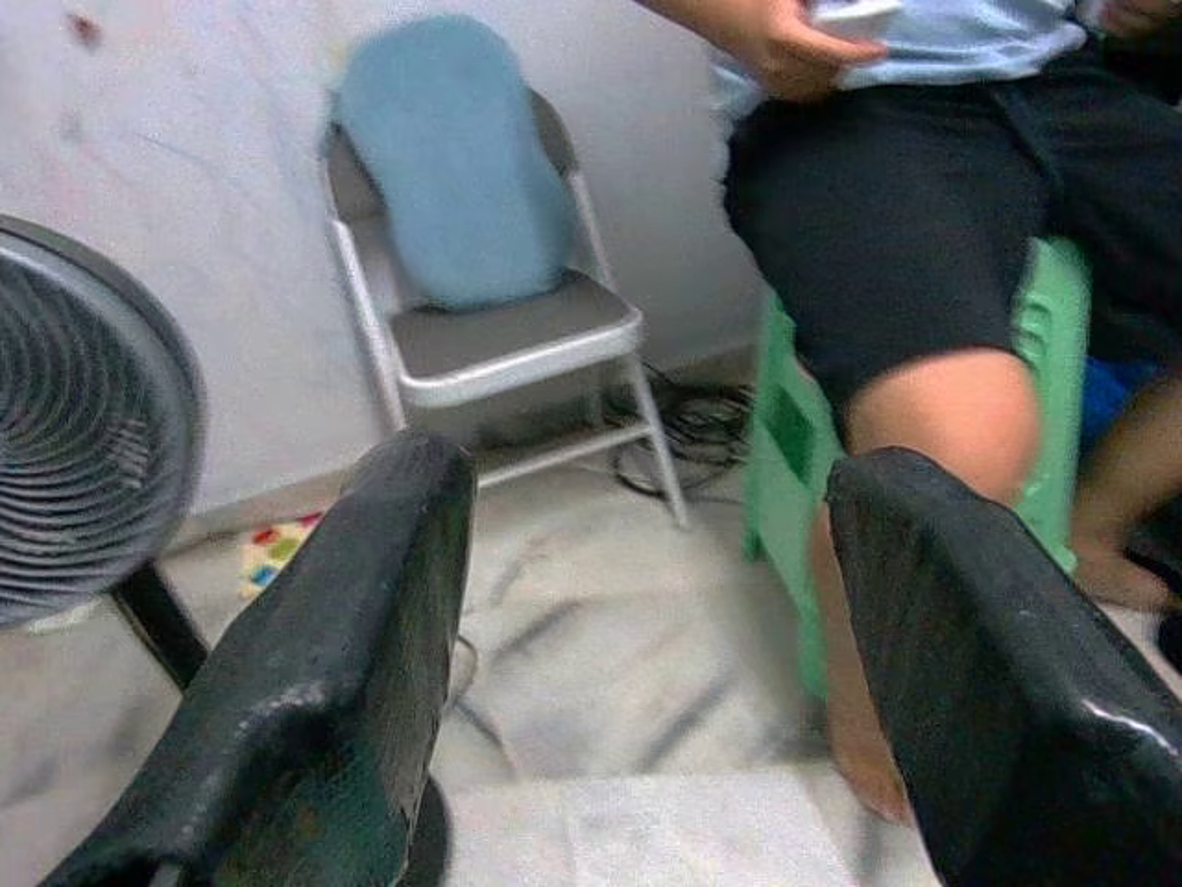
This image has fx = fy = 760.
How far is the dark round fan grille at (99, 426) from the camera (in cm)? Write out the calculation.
Actual size ≈ 21.1 cm
Edges: (99, 257), (99, 592)
Apparent size = 592 - 257 = 335 px
Distance from the camera = focal length * actual size / apparent size = 760 * 21.1 / 335 = 47.9 cm
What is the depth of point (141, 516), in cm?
48.2
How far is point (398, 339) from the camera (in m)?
1.157
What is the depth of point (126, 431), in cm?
46.2
